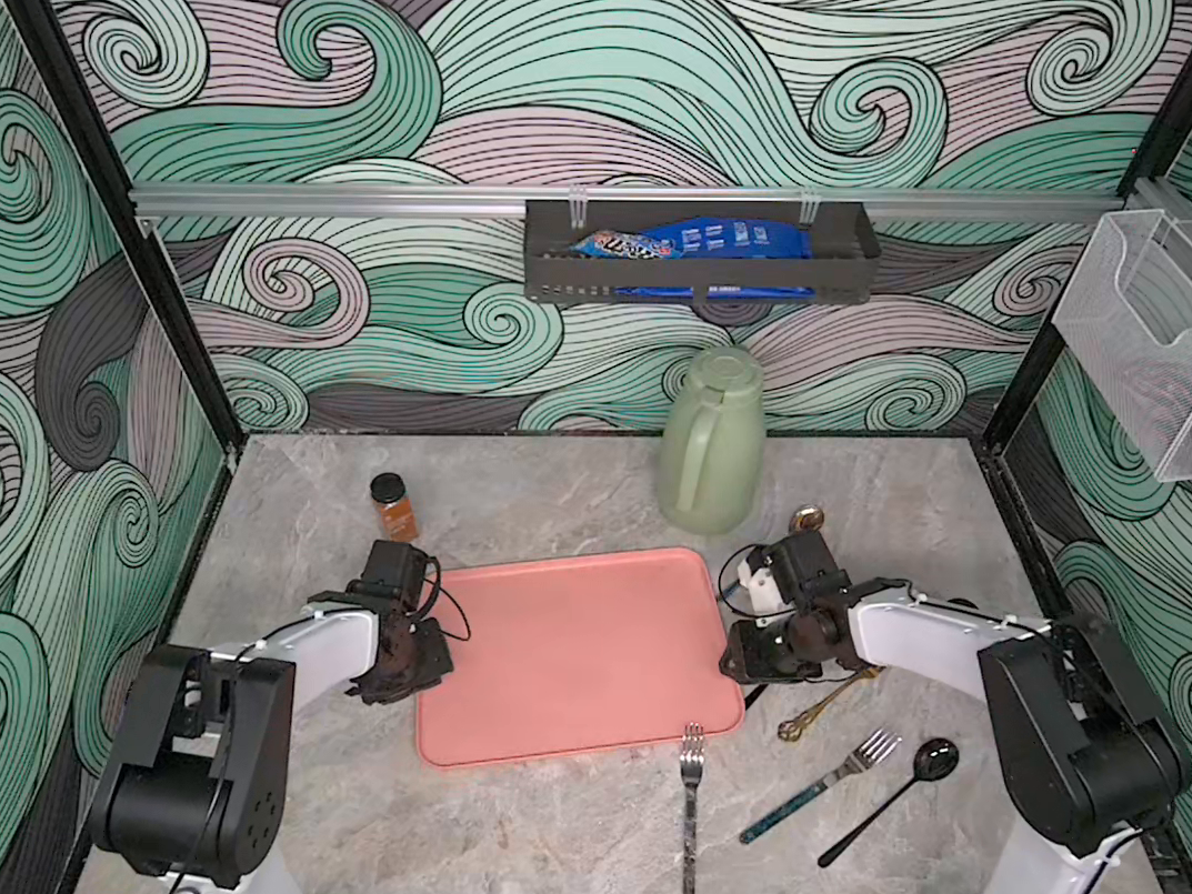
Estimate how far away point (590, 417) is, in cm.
126.0
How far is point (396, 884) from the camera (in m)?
0.825
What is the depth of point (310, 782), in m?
0.887
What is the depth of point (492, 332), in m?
1.150
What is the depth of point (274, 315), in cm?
111.9
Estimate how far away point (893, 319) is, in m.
1.120
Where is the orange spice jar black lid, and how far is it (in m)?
(388, 488), 1.040 m
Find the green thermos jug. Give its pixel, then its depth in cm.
(712, 437), 94.9 cm
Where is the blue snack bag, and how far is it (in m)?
(693, 238), 0.943 m
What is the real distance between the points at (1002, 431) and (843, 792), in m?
0.661
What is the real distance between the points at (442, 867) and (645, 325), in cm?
73.2
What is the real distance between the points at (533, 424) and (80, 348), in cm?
60.6
